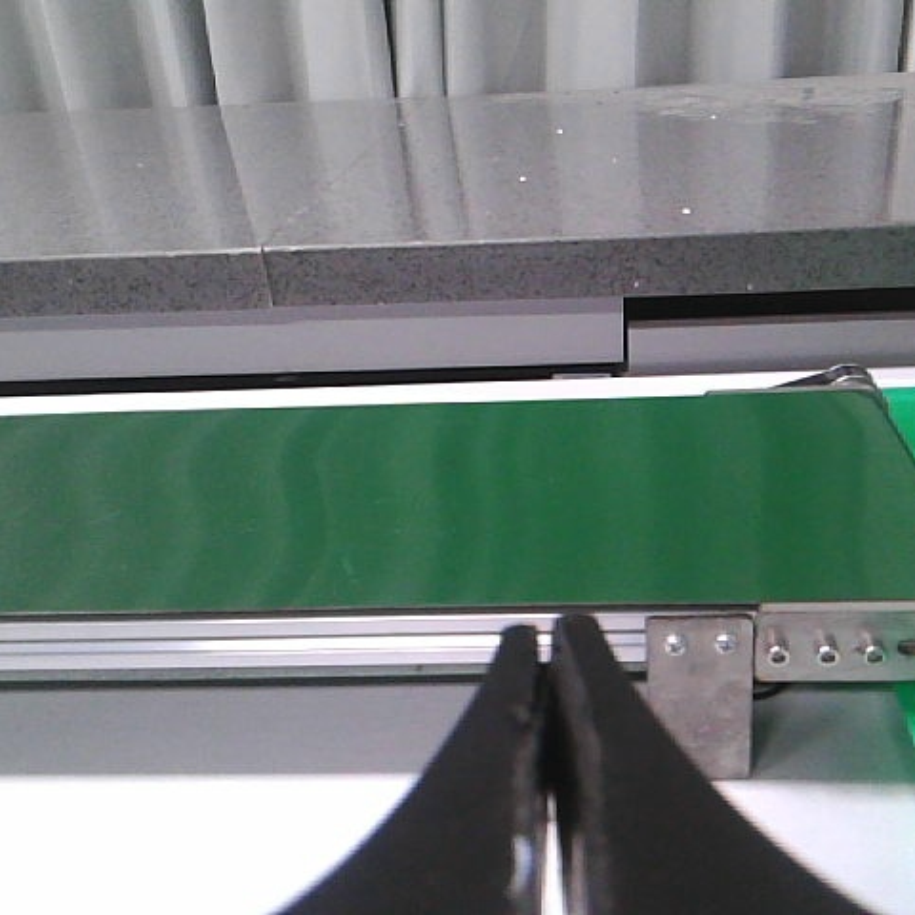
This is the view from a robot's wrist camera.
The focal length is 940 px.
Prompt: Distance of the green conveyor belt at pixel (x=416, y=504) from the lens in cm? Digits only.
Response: 35.9

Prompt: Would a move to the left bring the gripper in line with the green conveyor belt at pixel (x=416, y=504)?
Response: Yes.

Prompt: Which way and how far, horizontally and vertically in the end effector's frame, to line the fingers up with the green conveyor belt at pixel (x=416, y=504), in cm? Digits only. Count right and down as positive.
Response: [-5.3, 8.0]

